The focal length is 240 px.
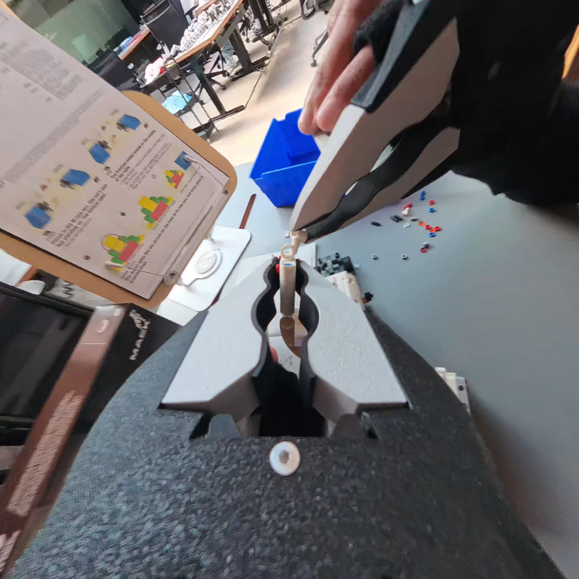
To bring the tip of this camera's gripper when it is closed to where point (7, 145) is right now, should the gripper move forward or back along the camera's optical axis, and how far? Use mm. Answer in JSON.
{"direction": "forward", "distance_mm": 182}

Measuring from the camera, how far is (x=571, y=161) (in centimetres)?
26.6

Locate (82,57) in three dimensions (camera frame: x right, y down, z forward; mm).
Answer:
(-4023, -4497, 4713)

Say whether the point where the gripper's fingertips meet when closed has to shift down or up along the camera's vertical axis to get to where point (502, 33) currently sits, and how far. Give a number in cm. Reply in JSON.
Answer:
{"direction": "up", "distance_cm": 8.9}

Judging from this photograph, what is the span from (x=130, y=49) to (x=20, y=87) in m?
5.30

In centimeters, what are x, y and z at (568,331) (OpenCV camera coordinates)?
(32.1, 4.8, 27.9)

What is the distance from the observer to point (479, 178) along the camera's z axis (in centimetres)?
29.7

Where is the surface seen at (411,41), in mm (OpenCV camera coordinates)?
(44, -90, 88)

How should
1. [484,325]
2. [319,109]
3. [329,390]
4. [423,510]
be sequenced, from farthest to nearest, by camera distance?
[484,325]
[319,109]
[329,390]
[423,510]

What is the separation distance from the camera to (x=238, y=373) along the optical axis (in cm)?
7.1

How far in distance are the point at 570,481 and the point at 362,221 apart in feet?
1.36

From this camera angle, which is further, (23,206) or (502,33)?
(23,206)

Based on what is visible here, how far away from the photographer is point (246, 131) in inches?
102.71

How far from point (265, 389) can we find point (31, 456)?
1.136 feet

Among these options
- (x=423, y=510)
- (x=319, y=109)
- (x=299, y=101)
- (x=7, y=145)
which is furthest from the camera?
(x=299, y=101)

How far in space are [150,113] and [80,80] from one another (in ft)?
0.32

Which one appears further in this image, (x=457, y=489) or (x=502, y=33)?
(x=502, y=33)

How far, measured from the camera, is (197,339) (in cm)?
8.3

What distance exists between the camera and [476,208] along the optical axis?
39.1cm

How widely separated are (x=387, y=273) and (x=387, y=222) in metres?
0.11

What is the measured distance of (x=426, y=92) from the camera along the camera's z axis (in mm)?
104

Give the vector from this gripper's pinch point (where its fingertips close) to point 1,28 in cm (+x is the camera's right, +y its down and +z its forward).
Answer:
(-41.5, -36.2, 19.8)

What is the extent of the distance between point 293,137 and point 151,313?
1.806 ft

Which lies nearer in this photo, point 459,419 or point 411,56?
point 459,419

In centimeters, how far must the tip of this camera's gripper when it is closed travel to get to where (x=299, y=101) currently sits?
293.1

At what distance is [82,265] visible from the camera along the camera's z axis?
14.23 inches

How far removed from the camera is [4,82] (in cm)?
34.3
